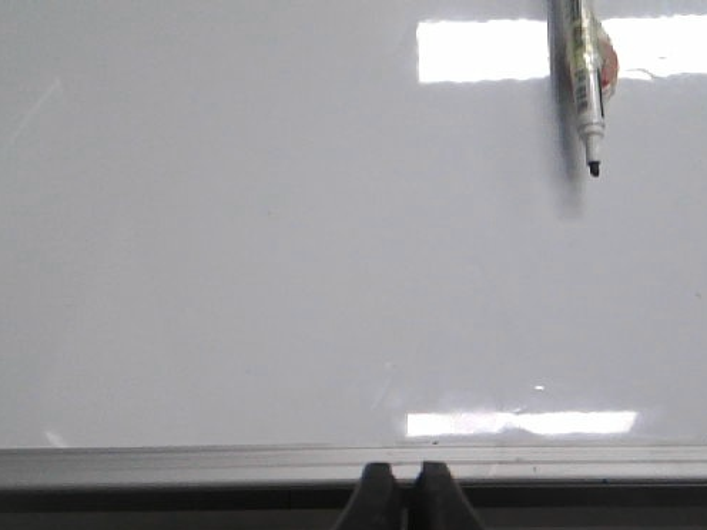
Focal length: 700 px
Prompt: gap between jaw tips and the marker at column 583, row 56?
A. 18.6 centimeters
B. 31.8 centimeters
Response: B

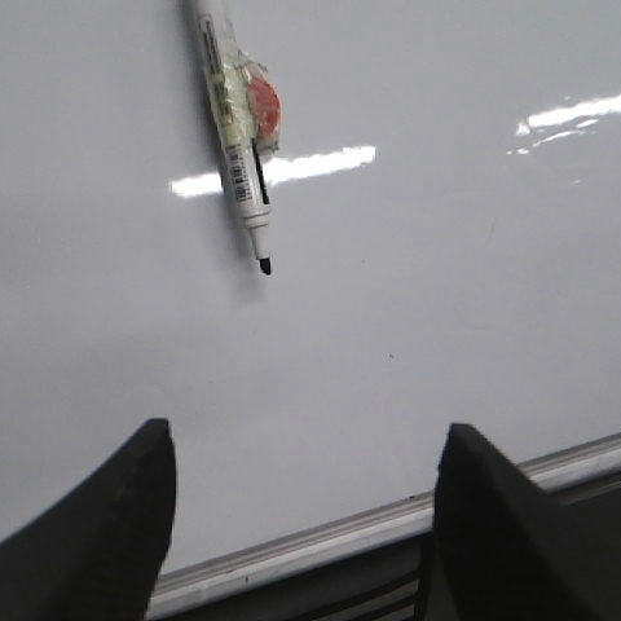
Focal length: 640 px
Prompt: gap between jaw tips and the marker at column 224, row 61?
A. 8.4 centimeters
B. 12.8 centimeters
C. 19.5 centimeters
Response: C

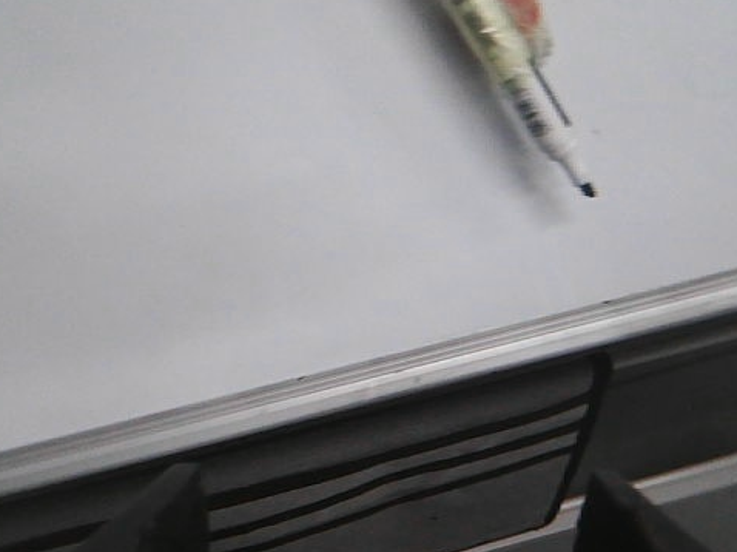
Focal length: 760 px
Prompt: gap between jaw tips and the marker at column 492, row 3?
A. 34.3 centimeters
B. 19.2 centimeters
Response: B

